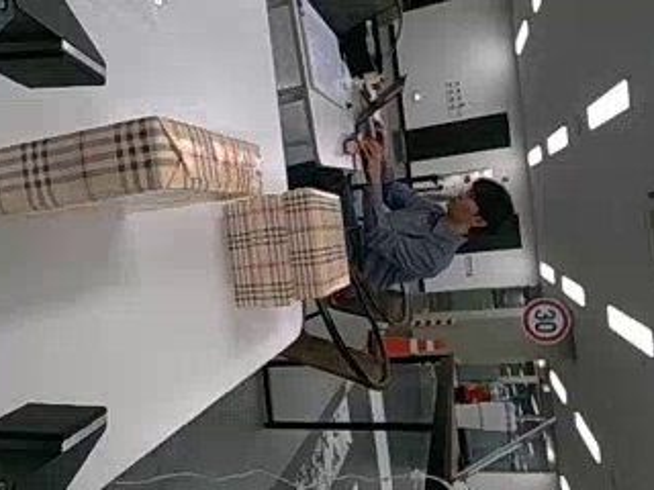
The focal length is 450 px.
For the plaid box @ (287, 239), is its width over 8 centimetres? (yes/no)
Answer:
yes
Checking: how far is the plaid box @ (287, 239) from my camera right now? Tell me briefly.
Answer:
Approximately 41.6 centimetres.
